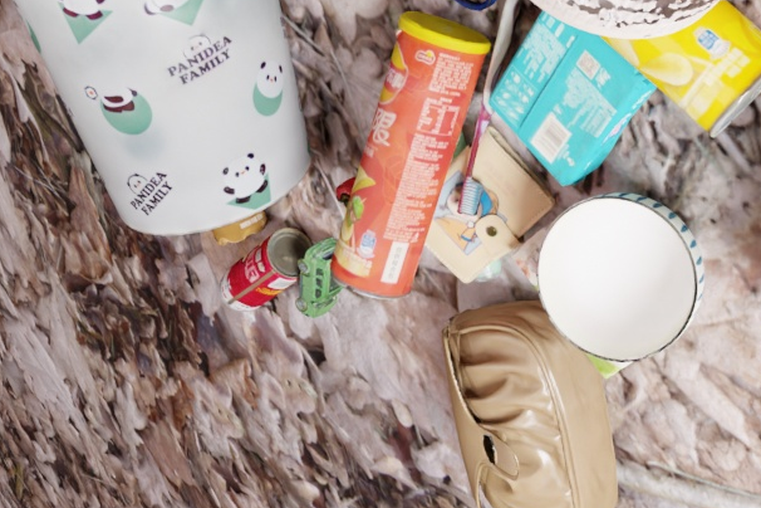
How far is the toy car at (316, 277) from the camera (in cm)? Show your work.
Edges: (321, 240), (318, 317)
Physical size across the view ≈ 7.6 cm
Size in the image = √((321 − 318)² + (317 − 240)²) = 77 px
Focal length ≈ 1150 px
Distance = focal length × physical size / size in the image = 1150 × 7.6 / 77 = 113.5 cm
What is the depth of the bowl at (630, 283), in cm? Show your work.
Edges: (611, 193), (611, 373)
Physical size across the view ≈ 12.8 cm
Size in the image = 373 − 193 = 180 px
Distance = focal length × physical size / size in the image = 1150 × 12.8 / 180 = 81.8 cm
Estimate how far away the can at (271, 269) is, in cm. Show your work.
Edges: (226, 303), (308, 237)
Physical size across the view ≈ 11.0 cm
Size in the image = √((308 − 226)² + (303 − 237)²) = 105 px
Distance = focal length × physical size / size in the image = 1150 × 11.0 / 105 = 120.5 cm
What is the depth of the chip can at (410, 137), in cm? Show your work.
Edges: (448, 20), (359, 293)
Physical size across the view ≈ 22.2 cm
Size in the image = √((448 − 359)² + (293 − 20)²) = 287 px
Distance = focal length × physical size / size in the image = 1150 × 22.2 / 287 = 89.0 cm
